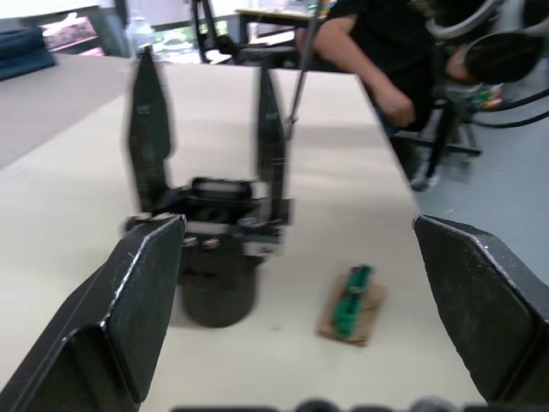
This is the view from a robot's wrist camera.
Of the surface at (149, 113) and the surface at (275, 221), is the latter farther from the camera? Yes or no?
yes
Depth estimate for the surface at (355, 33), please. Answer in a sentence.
The surface at (355, 33) has a depth from the camera of 102.1 cm.
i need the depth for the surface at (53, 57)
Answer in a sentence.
The surface at (53, 57) lies at roughly 62.2 cm from the camera.
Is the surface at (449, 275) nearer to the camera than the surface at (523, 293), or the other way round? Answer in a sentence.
Looking at the surface at (523, 293) and the surface at (449, 275), the camera sits closer to the surface at (523, 293).
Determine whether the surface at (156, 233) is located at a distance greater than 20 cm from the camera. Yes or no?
no
